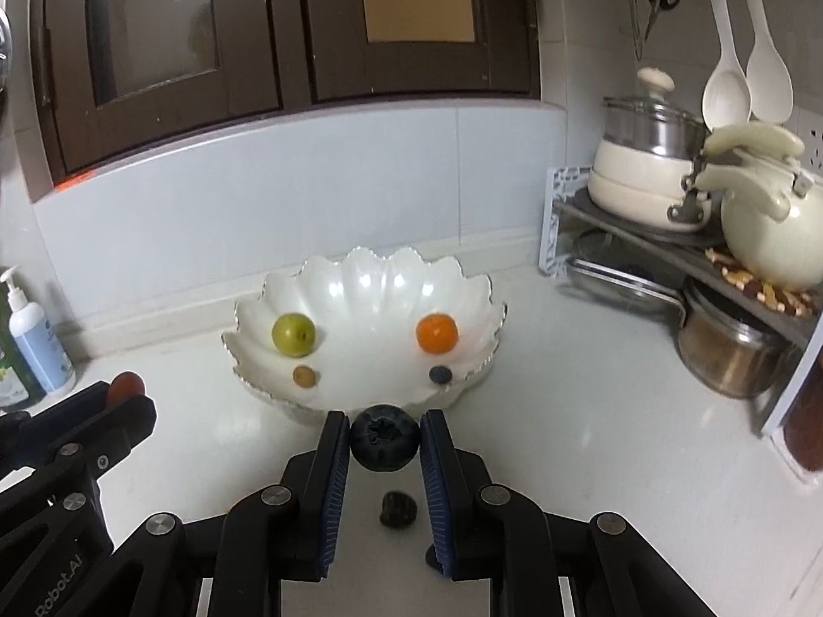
**Question:** Tell me how wide the orange fruit at pixel x=436, y=331 is.
**Answer:** Approx. 4.3 centimetres

**Question:** Of the bowl at pixel x=366, y=303 and the dark blueberry at pixel x=384, y=431, which one is farther from the camera?
**Answer:** The bowl

**Question:** dist the dark blueberry at pixel x=384, y=431 to the orange fruit at pixel x=436, y=331?
**Answer:** Approx. 29.0 centimetres

